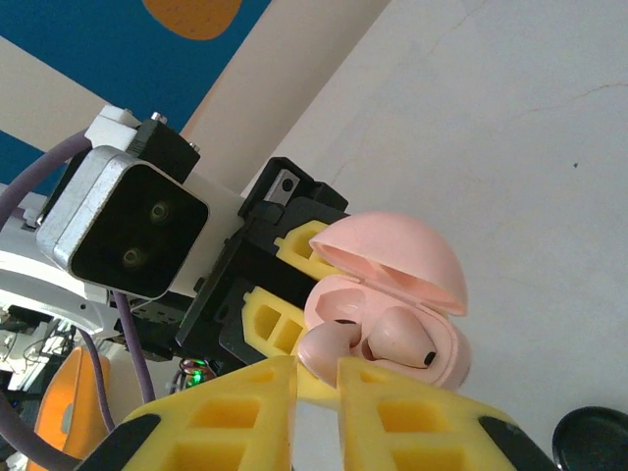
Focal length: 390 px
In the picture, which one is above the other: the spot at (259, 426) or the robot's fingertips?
the robot's fingertips
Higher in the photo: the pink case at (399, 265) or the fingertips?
the pink case at (399, 265)
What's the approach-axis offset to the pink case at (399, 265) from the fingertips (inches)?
0.4
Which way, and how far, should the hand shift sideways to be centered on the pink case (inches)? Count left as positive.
-0.8
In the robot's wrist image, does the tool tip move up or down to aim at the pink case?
up
